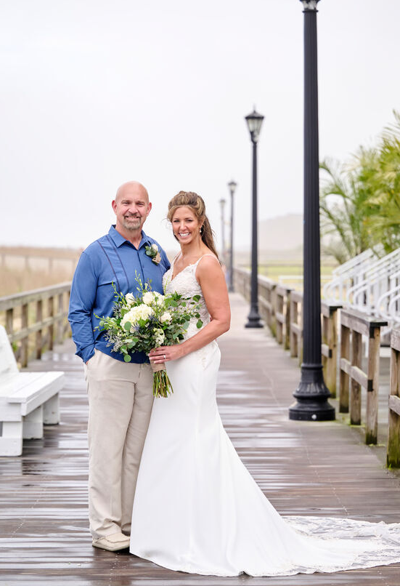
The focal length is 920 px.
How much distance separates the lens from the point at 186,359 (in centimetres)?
459

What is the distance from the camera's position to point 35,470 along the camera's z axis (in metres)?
6.48

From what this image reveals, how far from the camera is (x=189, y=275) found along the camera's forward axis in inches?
182

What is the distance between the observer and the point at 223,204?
46545 mm

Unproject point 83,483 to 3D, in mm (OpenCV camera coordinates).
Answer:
(-771, 1259, 6105)

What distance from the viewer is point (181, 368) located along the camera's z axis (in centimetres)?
459

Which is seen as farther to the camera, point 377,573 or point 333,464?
point 333,464

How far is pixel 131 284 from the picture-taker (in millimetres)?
4679

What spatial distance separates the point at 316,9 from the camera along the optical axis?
8.23 meters

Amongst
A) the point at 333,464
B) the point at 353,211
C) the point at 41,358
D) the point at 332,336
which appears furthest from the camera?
the point at 353,211

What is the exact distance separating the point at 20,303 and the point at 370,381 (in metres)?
5.95

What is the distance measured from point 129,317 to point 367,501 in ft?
7.10

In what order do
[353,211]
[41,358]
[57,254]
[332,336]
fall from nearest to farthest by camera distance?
[332,336] < [41,358] < [353,211] < [57,254]

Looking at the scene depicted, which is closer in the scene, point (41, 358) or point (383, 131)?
point (41, 358)

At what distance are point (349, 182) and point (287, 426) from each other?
47.9ft

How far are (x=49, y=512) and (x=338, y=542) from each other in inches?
68.3

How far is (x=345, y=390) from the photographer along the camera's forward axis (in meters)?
8.79

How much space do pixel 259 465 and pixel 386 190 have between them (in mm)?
11235

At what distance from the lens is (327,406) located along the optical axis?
8403mm

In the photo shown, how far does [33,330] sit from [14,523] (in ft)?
25.2

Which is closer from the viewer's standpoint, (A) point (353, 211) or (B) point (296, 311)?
(B) point (296, 311)

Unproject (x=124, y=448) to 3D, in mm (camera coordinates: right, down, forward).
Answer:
(-397, 818, 4834)

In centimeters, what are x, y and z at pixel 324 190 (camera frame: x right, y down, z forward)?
(295, -243, 2177)
